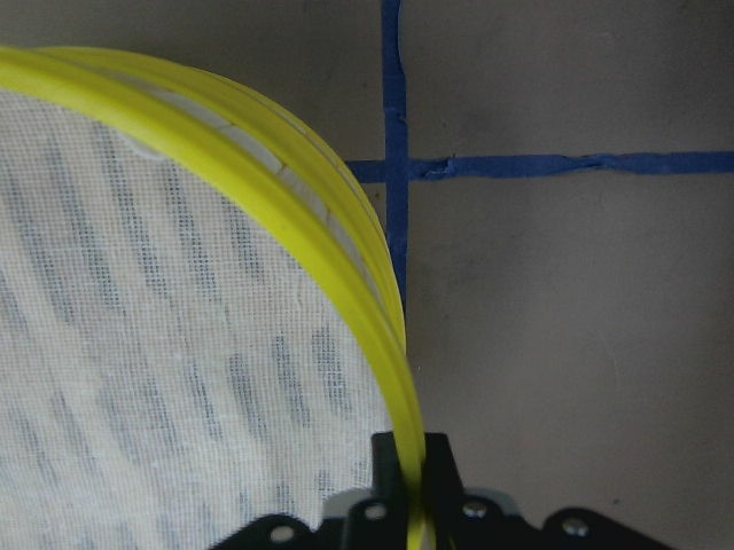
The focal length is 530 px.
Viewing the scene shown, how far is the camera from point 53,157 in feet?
0.553

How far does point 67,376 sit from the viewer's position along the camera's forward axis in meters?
0.200

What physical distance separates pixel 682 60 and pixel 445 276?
5.39 inches

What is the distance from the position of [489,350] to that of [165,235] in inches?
6.34

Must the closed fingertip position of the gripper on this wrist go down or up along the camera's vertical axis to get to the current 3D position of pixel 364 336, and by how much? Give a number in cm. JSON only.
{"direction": "up", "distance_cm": 4.3}

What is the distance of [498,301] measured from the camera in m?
0.256

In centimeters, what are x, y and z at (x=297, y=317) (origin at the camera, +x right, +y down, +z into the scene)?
(-2.4, 1.4, 17.7)

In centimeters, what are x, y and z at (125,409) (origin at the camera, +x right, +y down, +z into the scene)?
(-9.3, 5.2, 20.4)

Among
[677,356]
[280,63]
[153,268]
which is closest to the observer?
[153,268]

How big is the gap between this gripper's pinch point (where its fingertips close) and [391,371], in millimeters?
46

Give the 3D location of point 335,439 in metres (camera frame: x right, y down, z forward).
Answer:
(-0.012, 0.059, 0.190)

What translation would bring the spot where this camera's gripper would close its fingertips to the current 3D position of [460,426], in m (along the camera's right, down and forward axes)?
(0.035, 0.021, 0.116)

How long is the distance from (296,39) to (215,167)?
13.4cm

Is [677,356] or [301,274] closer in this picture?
[301,274]

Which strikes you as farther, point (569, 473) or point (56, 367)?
point (569, 473)

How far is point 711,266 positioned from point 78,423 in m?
0.287

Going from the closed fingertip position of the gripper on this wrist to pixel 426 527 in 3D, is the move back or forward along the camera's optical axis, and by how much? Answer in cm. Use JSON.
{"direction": "back", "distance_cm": 2.2}

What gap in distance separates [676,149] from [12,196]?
0.865 ft

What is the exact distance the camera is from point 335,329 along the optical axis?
17.1cm

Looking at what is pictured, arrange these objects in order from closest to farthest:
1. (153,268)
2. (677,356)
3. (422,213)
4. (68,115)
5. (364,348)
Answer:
(364,348), (68,115), (153,268), (422,213), (677,356)

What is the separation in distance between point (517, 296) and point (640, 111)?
0.097 meters

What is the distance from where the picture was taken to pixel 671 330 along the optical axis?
0.264 meters

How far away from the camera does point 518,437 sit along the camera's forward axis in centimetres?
27.9

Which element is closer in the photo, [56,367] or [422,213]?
[56,367]

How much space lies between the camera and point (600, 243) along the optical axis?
0.817 ft

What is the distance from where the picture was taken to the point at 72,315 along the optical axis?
0.193 m

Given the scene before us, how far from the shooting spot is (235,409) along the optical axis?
0.657ft
